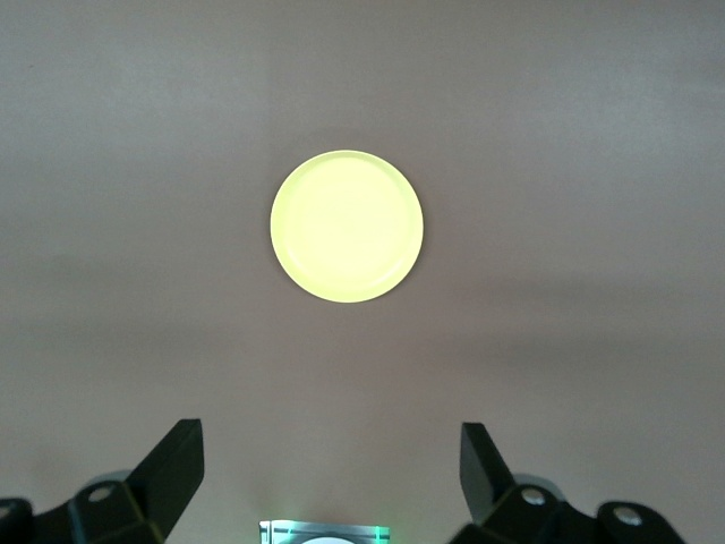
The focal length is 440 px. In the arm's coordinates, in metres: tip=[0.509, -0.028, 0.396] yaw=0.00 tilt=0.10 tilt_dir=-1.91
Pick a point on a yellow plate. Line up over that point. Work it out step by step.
Yellow plate: pixel (346, 223)
Spot straight below the gripper: (364, 254)
Offset right in the picture ≈ -0.022 m
Offset up in the picture ≈ 0.039 m
Picture right, in the arm's axes = (cos(yaw), sin(yaw)) = (cos(0.00), sin(0.00)) = (1.000, 0.000)
Picture up, in the arm's axes = (-sin(yaw), cos(yaw)) = (0.000, 1.000)
Move = offset right × picture right + offset up × picture up = -0.022 × (1.000, 0.000) + 0.039 × (0.000, 1.000) = (-0.022, 0.039) m
Goal = tip + move = (0.509, -0.028) + (-0.022, 0.039) = (0.487, 0.011) m
Length of the move = √((-0.022)² + 0.039²) = 0.045 m
Already lined up (within 0.02 m)? 0.045 ≥ 0.02, so no
